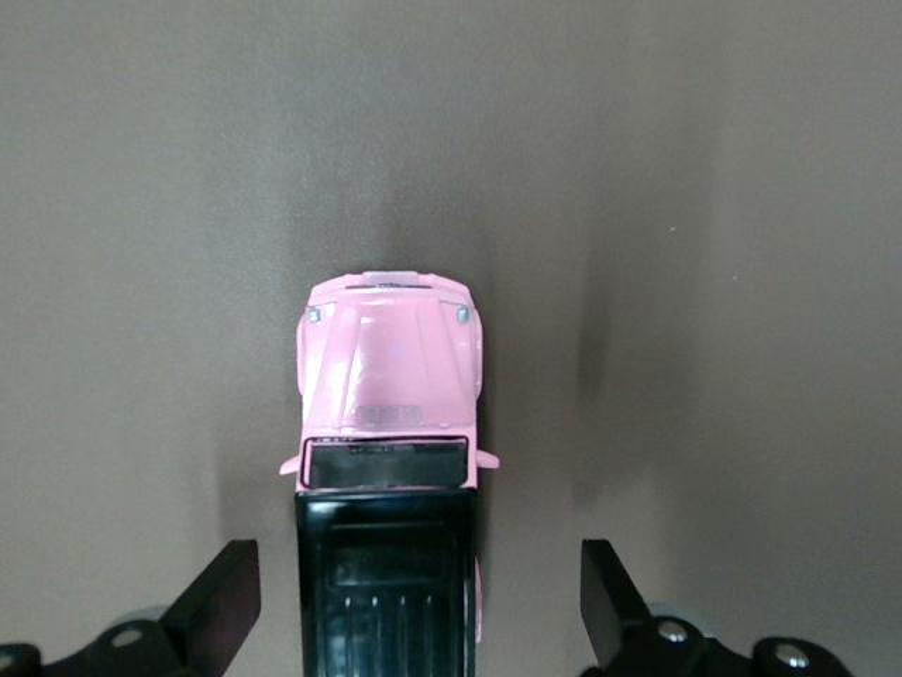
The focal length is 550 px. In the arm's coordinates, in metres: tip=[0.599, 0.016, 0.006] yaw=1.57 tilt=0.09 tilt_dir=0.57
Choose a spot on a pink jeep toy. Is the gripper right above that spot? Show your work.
Pink jeep toy: at (386, 461)
Spot straight below the gripper: (421, 551)
Error right in the picture ≈ -0.007 m
Error up in the picture ≈ 0.038 m
Picture right, in the arm's axes = (cos(yaw), sin(yaw)) = (cos(1.57), sin(1.57)) = (0.001, 1.000)
Picture up, in the arm's axes = (-sin(yaw), cos(yaw)) = (-1.000, 0.001)
Move = error right * picture right + error up * picture up = -0.007 * (0.001, 1.000) + 0.038 * (-1.000, 0.001) = (-0.038, -0.007) m
New position = tip + move = (0.599, 0.016) + (-0.038, -0.007) = (0.561, 0.009) m
Length of the move = sqrt((-0.038)^2 + (-0.007)^2) = 0.039 m
Lined up (within 0.02 m)? 0.039 >= 0.02, so no
